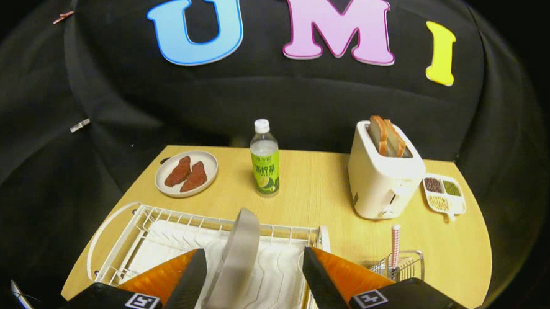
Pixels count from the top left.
> Is the dish rack at (127,233) farther from the camera than the spot at pixel (271,22)?
1) Yes
2) No
2
> please estimate depth for the spot at pixel (280,36)
1) 28.8 centimeters
2) 48.4 centimeters
2
> What is the depth value of the spot at pixel (154,260)?
1) 51.8 centimeters
2) 30.7 centimeters
3) 147.3 centimeters
4) 87.4 centimeters
2
> how far away is the spot at pixel (392,67) from the camera in this shot
1) 87.0 centimeters
2) 50.5 centimeters
3) 149.8 centimeters
4) 257.9 centimeters
2
> Which is the closer of the two, the spot at pixel (206,54) or the spot at pixel (97,151)?
1) the spot at pixel (206,54)
2) the spot at pixel (97,151)
1
> From this vantage point, how far off is the spot at pixel (222,147)?
1) 300.5 centimeters
2) 150.1 centimeters
3) 37.4 centimeters
4) 74.9 centimeters
4
